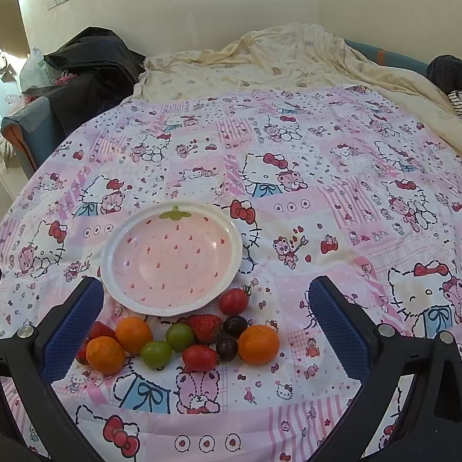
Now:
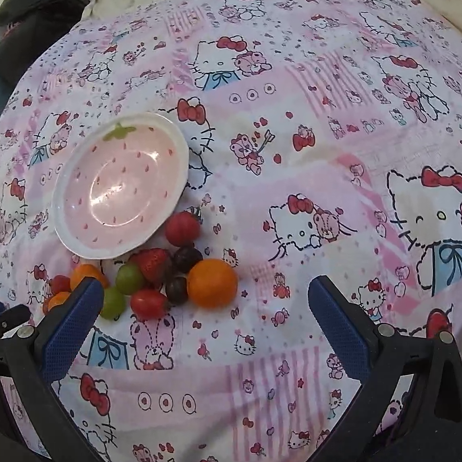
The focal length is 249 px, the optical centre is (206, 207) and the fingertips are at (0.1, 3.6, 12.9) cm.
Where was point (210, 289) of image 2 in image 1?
[261, 346]
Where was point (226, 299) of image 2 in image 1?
[270, 357]
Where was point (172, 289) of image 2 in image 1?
[223, 347]
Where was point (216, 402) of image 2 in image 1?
[261, 438]
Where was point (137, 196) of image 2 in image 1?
[187, 271]
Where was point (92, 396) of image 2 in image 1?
[117, 437]
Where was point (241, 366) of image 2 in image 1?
[281, 409]
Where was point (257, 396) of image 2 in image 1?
[294, 433]
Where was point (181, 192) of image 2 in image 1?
[235, 274]
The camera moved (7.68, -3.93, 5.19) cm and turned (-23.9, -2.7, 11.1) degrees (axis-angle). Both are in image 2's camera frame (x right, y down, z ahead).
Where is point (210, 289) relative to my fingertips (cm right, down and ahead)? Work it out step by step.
Same point in image 1: (261, 346)
Lens distortion: too large to triangulate
Depth ≈ 18.9 cm
Right of the camera ≈ 0.4 cm
Down from the camera ≈ 6.4 cm
Offset = (right, down, depth) − fingertips = (0.4, 6.4, 18.9) − (0.1, 3.6, 12.9) = (0.3, 2.8, 6.0) cm
Between the fingers? no
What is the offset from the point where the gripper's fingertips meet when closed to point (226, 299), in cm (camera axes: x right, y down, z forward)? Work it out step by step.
Same point in image 1: (270, 357)
Lens distortion: too large to triangulate
Depth ≈ 19.0 cm
Right of the camera ≈ 1.6 cm
Down from the camera ≈ 7.4 cm
Offset = (right, down, depth) − fingertips = (1.6, 7.4, 19.0) − (0.1, 3.6, 12.9) = (1.5, 3.8, 6.1) cm
Between the fingers? no
